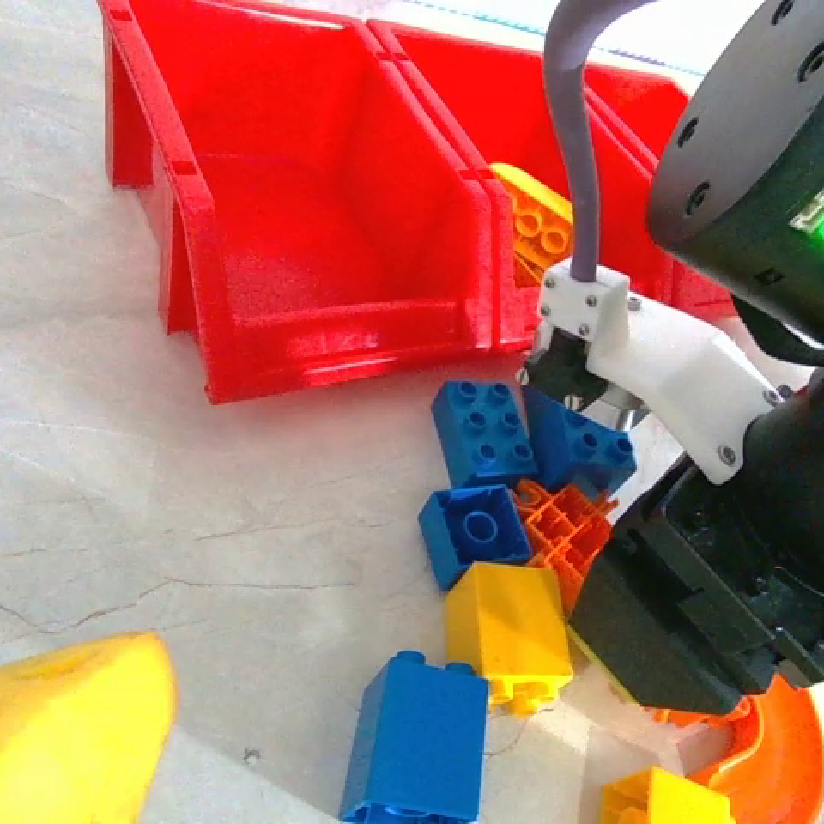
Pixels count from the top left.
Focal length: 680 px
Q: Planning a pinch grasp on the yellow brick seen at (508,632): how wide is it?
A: 43 millimeters
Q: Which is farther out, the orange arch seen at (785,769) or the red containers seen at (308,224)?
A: The red containers
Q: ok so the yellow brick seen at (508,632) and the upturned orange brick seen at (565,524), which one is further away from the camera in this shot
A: The upturned orange brick
